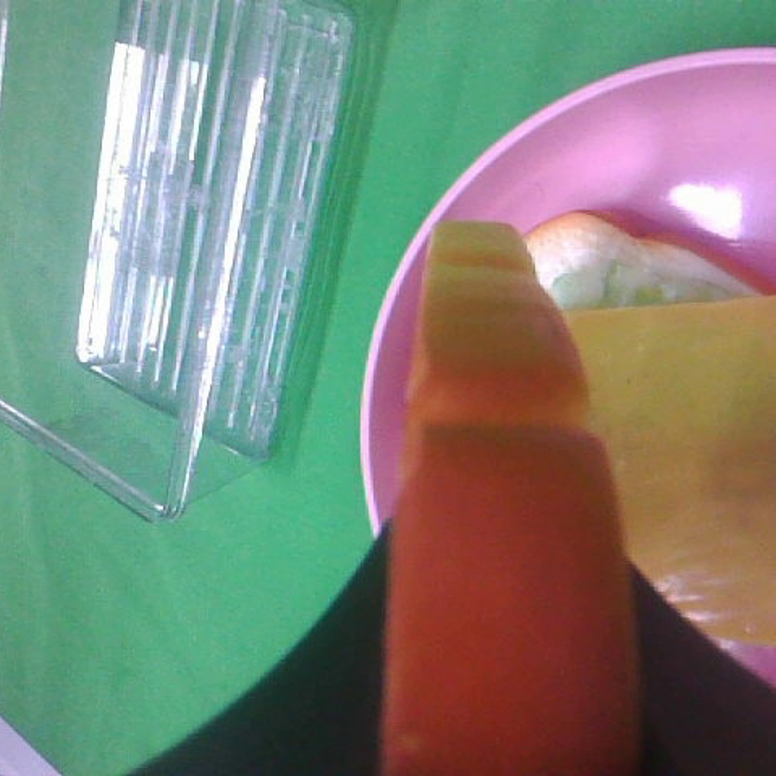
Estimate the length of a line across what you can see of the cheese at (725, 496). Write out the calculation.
True size ≈ 7.9 cm
Edges: (710, 302), (737, 639)
Size in the image = √((737 − 710)² + (639 − 302)²) = 338 px
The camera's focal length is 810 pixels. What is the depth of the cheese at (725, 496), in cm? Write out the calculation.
Distance = focal length × true size / size in the image = 810 × 7.9 / 338 = 18.9 cm
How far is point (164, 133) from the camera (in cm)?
31.7
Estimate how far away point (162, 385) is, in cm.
33.6
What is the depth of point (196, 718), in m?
0.356
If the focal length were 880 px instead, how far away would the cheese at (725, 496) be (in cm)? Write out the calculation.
Distance = focal length × true size / size in the image = 880 × 7.9 / 338 = 20.6 cm
